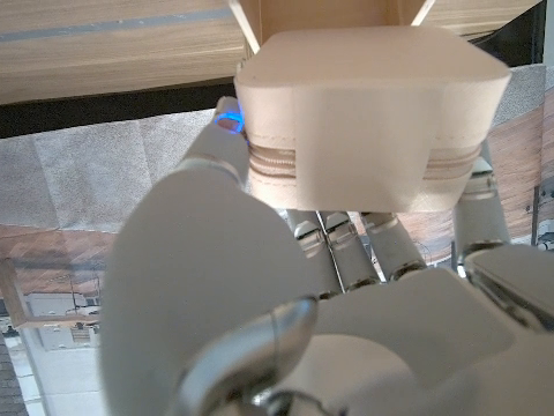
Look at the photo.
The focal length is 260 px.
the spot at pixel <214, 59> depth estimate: 46.3 cm
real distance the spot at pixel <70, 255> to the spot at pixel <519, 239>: 105.3 cm
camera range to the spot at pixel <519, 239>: 54.4 cm
